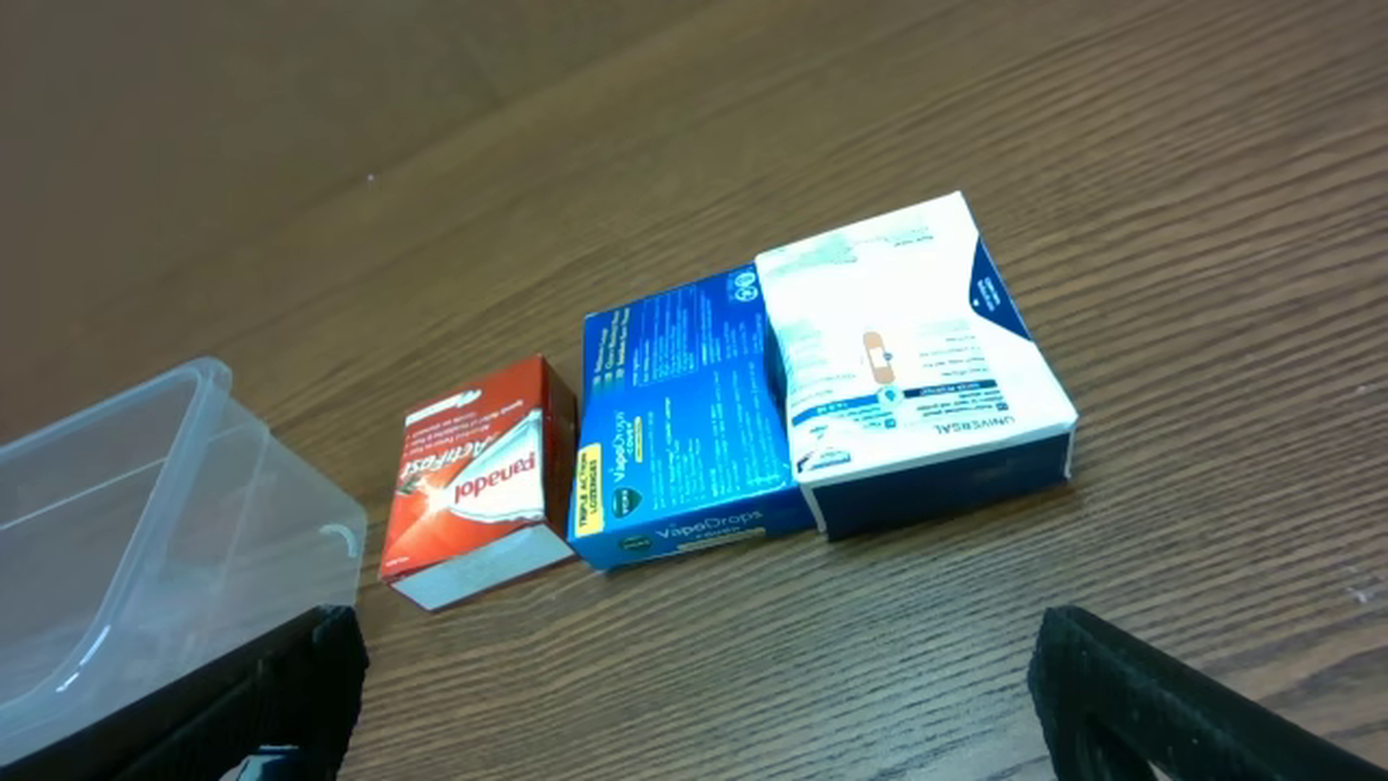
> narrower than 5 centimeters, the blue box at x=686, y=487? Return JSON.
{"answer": false}
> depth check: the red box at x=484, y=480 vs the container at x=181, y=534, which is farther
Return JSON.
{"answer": "red box"}
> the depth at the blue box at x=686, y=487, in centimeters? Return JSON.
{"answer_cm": 22.5}
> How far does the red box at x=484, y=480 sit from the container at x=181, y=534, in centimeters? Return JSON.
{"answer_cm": 9.3}
